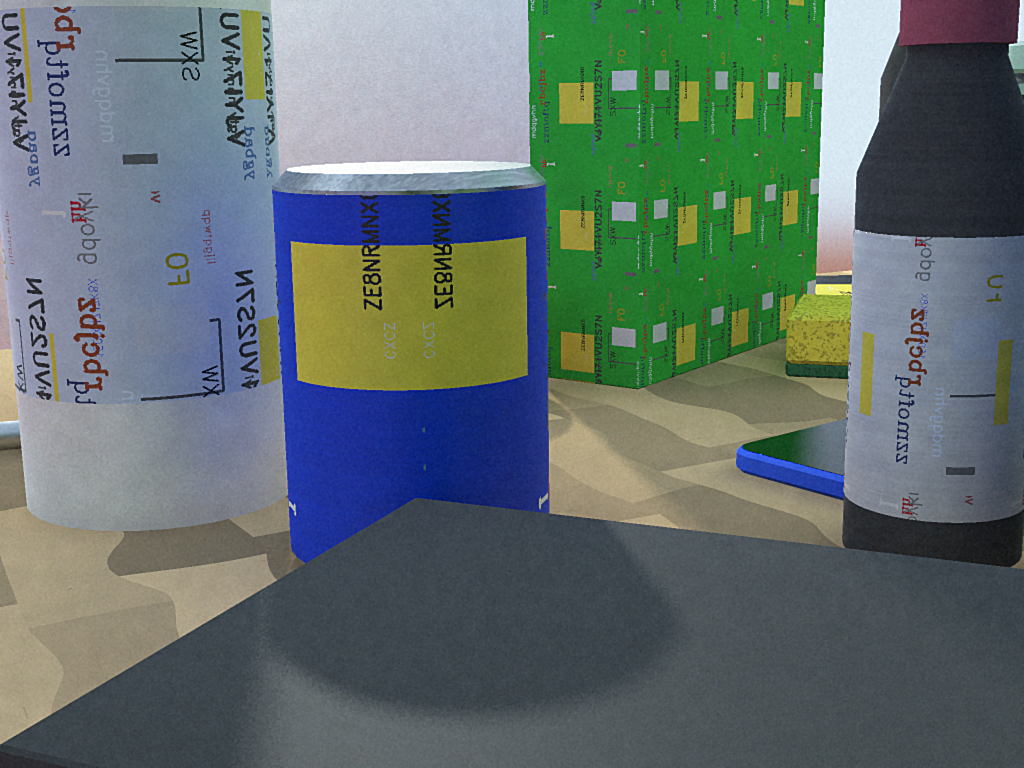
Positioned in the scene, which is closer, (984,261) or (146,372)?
(984,261)

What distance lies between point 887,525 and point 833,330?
0.830ft

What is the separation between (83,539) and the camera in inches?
15.69

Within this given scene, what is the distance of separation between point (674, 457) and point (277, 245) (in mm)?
187

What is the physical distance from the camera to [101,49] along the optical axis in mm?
375

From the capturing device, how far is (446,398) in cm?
33.6

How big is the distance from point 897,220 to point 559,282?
0.27 meters

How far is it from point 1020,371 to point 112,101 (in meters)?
0.26

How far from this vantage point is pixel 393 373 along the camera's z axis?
334 mm

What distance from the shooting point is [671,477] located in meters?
0.45

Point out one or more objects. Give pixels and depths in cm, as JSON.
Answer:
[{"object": "bottle", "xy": [941, 298], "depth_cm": 34.3}]

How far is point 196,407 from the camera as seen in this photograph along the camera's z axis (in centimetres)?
40.4

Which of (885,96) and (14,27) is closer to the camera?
(14,27)

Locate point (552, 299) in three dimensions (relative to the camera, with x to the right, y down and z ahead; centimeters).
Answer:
(1.9, -3.9, 61.0)

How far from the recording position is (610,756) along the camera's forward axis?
0.20m

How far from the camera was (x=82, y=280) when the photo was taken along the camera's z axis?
1.280 ft

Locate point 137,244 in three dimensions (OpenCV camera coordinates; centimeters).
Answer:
(-11.0, -4.1, 38.8)

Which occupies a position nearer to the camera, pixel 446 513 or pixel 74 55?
pixel 446 513
